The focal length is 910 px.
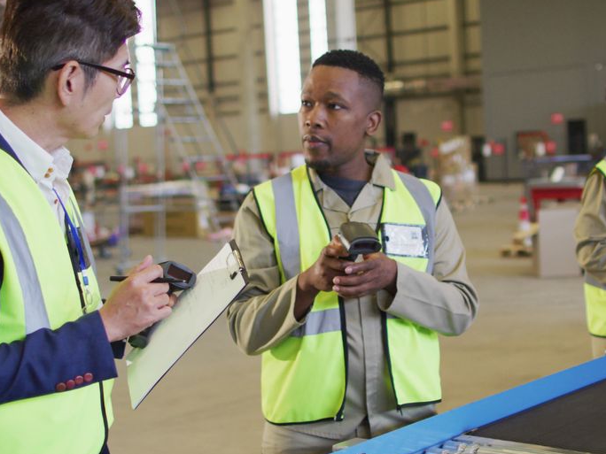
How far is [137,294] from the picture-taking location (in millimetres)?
1344

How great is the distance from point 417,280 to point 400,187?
0.28 meters

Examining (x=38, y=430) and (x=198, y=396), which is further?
(x=198, y=396)

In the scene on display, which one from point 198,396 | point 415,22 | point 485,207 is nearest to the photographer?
point 198,396

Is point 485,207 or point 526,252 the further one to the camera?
point 485,207

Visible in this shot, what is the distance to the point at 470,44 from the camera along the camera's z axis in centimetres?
2626

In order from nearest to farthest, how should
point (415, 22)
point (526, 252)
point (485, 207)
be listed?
point (526, 252), point (485, 207), point (415, 22)

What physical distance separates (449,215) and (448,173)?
1558 centimetres

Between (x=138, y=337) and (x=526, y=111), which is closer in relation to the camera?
(x=138, y=337)

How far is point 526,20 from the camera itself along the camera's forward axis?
21.3 m

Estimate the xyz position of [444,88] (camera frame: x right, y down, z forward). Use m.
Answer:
(4.16, -4.07, 26.54)

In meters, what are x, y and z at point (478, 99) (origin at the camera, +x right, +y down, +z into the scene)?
(5.25, -3.81, 26.87)

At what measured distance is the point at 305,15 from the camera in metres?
23.7

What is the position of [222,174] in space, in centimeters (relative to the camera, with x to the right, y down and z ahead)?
(-121, -79, 1390)

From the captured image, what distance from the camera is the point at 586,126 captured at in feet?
69.3

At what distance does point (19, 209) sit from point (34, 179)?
89 millimetres

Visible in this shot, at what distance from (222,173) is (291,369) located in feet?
41.4

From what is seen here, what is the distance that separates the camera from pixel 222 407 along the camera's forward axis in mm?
4843

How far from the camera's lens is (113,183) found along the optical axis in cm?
1885

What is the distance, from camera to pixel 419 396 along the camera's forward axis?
6.30 feet

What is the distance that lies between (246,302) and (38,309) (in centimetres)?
72

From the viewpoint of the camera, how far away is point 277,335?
1.87 metres

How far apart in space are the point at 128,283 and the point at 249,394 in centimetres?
383
